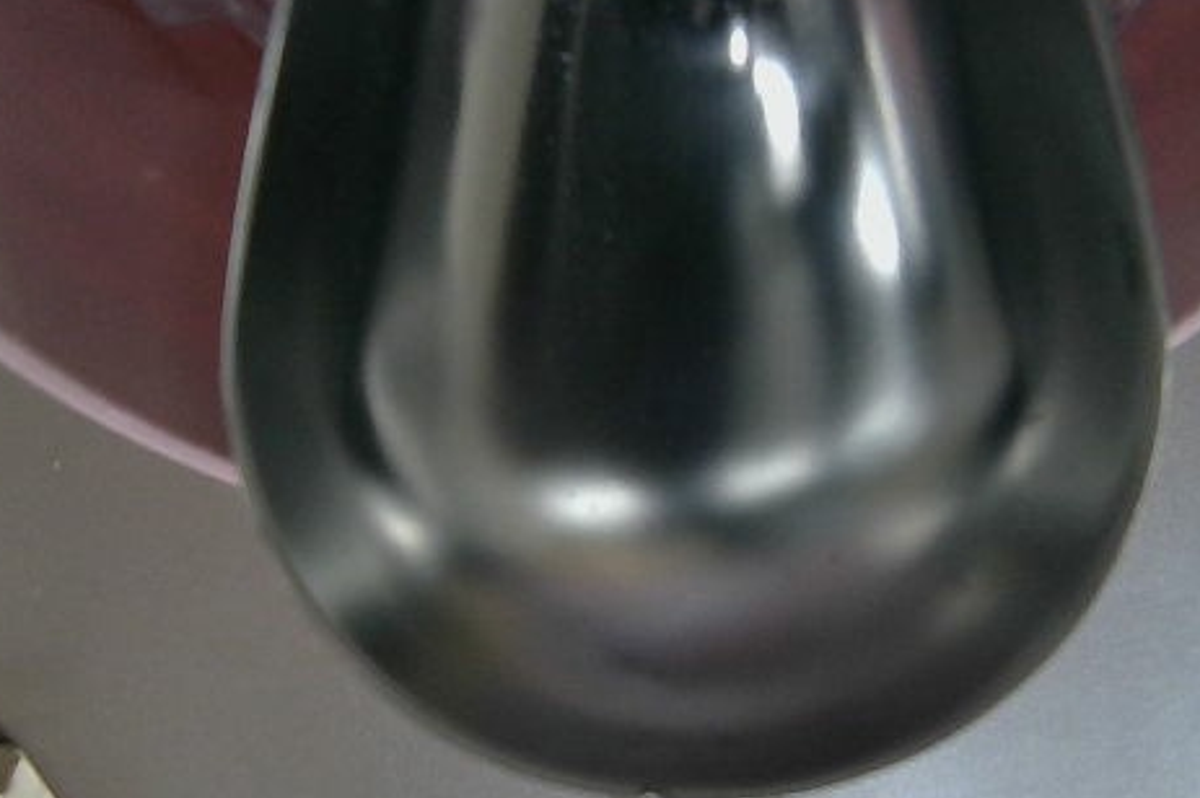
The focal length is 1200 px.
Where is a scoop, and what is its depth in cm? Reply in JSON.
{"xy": [695, 343], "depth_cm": 11.8}
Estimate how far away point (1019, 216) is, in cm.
12.8
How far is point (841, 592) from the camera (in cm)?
11.8
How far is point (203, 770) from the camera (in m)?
0.327
